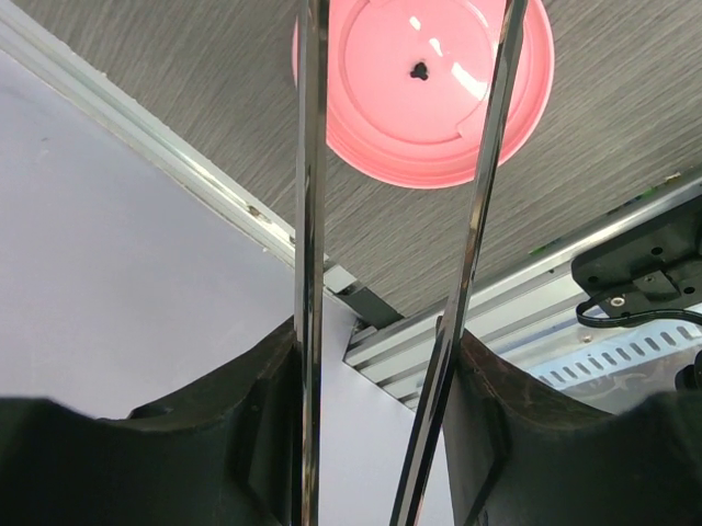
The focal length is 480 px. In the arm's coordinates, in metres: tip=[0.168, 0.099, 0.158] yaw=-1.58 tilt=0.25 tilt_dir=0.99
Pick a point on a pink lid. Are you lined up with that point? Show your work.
Pink lid: at (411, 46)
Spot straight below the gripper: (434, 123)
Error right in the image ≈ -0.013 m
Error up in the image ≈ 0.039 m
Image right, in the arm's axes = (cos(yaw), sin(yaw)) = (cos(-1.58), sin(-1.58)) = (-0.009, -1.000)
Image up, in the arm's axes = (-sin(yaw), cos(yaw)) = (1.000, -0.009)
Move = error right × image right + error up × image up = -0.013 × (-0.009, -1.000) + 0.039 × (1.000, -0.009) = (0.039, 0.013) m
New position = tip + move = (0.168, 0.099) + (0.039, 0.013) = (0.207, 0.112) m
Length of the move = √(0.039² + 0.013²) = 0.041 m
Lined up (within 0.02 m)? 0.041 ≥ 0.02, so no
